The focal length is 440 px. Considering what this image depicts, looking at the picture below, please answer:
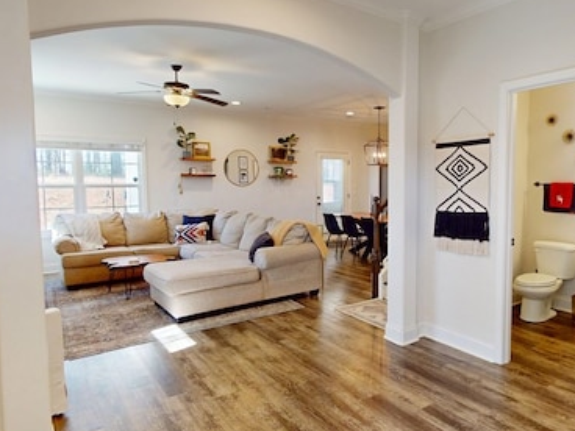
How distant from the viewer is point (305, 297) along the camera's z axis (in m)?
5.19

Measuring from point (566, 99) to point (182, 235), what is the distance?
208 inches

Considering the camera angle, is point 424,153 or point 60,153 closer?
point 424,153

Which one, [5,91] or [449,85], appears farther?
[449,85]

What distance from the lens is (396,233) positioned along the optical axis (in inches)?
142

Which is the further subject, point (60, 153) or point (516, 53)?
point (60, 153)

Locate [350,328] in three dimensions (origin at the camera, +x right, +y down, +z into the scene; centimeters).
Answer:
(60, 105, 405)

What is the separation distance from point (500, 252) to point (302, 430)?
1.85 metres

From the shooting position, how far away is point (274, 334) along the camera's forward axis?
3996 mm

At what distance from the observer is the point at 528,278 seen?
3785 mm

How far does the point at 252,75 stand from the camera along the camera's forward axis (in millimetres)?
5624

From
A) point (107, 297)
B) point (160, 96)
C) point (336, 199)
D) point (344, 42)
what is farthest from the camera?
point (336, 199)

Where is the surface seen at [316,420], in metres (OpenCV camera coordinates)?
(0.18, 1.17, 2.54)

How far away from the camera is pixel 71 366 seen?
3555mm

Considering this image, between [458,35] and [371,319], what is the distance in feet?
8.79

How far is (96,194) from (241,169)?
7.79 feet

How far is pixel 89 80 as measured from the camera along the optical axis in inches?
238

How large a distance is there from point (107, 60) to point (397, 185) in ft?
11.4

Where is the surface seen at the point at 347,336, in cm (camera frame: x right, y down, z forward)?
(55, 106, 385)

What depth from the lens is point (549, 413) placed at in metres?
2.36

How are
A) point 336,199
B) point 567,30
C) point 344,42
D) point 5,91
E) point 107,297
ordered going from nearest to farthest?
point 5,91 → point 567,30 → point 344,42 → point 107,297 → point 336,199

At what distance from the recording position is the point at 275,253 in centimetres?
491

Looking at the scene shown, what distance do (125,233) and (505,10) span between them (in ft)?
18.7
